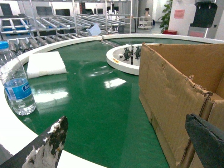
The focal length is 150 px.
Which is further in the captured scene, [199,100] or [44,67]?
[44,67]

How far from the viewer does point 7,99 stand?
0.45m

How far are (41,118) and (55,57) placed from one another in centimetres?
50.0

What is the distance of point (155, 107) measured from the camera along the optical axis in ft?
1.14

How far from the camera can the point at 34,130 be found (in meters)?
0.40

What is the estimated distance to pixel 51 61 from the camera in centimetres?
79.3

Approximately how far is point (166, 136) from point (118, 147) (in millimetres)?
117

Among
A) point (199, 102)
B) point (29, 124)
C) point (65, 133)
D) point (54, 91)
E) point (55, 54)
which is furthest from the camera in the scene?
point (55, 54)

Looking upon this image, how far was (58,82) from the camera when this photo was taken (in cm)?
65.9

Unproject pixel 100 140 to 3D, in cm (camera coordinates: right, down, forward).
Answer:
(-2.9, 14.3, 36.2)

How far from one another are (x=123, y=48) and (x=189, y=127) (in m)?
0.99

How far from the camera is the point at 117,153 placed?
328 millimetres

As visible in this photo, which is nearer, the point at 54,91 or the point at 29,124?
the point at 29,124

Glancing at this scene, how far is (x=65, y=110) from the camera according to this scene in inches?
18.72

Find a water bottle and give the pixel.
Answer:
(15, 84)

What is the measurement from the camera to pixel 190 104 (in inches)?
8.02

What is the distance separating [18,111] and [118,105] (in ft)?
1.00

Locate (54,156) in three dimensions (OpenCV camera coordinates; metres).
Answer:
(-0.032, 0.042, 0.082)
